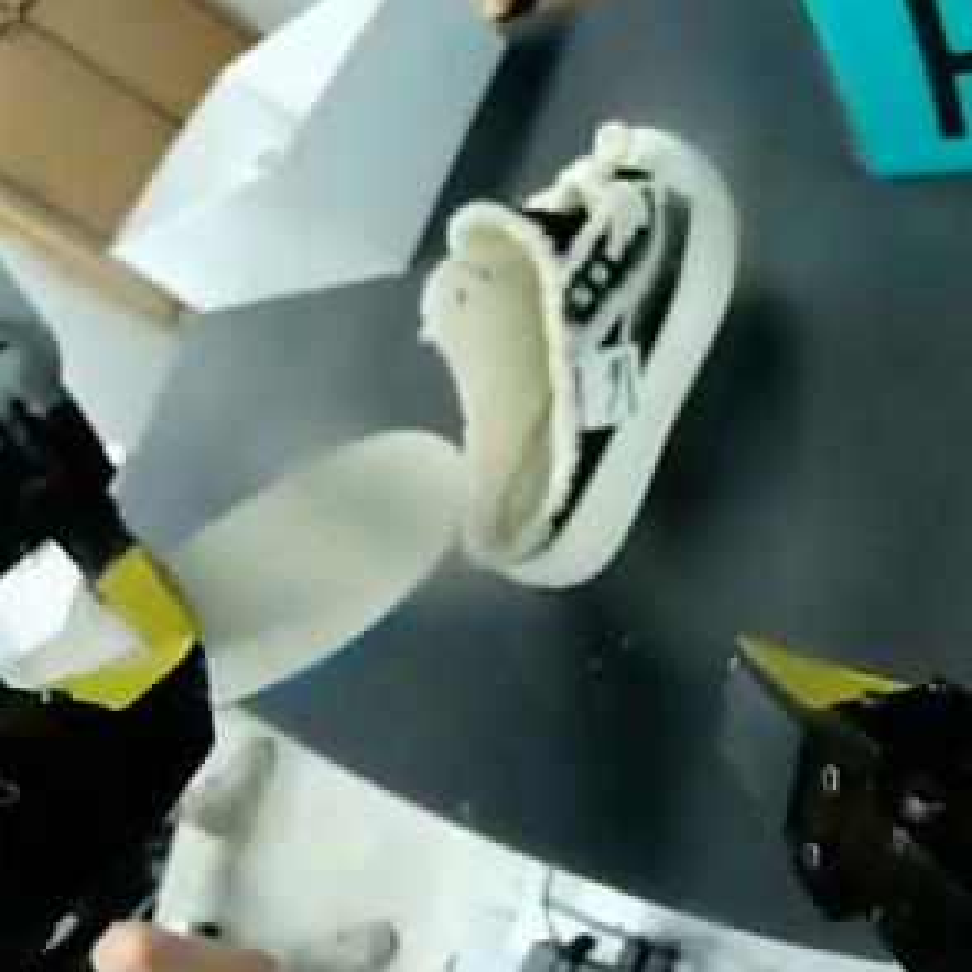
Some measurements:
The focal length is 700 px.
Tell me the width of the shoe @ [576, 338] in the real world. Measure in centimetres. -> 14.2
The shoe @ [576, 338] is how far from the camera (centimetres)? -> 29.3
